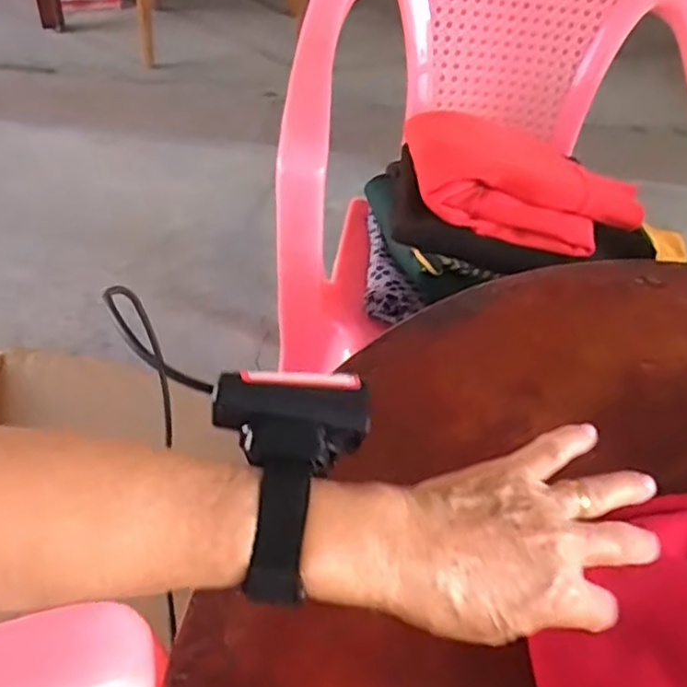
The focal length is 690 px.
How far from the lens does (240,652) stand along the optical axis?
35.7cm

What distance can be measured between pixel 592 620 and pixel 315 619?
14.3 centimetres

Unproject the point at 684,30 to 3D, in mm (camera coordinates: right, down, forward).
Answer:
(395, -362, 793)

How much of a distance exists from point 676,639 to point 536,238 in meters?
0.453

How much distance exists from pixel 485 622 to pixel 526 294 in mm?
325

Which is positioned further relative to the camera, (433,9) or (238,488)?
(433,9)

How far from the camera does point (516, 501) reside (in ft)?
1.039

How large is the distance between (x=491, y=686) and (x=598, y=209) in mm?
517

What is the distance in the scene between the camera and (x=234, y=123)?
1606mm

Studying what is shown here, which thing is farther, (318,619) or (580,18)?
(580,18)

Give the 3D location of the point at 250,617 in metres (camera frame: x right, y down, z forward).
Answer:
(-0.051, 0.148, 0.372)

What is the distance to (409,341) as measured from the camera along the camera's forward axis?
513 millimetres

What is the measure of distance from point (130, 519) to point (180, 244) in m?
1.082

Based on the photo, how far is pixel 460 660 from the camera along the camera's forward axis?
1.180 feet

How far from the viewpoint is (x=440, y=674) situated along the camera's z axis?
355 mm

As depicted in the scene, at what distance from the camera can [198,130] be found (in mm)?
1601

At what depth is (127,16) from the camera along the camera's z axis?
1849 millimetres

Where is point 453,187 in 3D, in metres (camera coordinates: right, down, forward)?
(0.113, -0.161, 0.706)

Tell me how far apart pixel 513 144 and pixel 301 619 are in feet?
1.778

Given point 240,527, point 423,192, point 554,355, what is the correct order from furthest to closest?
1. point 423,192
2. point 554,355
3. point 240,527

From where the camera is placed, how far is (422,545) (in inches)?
11.54

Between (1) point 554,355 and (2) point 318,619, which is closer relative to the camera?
(2) point 318,619

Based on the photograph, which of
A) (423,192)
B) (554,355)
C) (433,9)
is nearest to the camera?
(554,355)
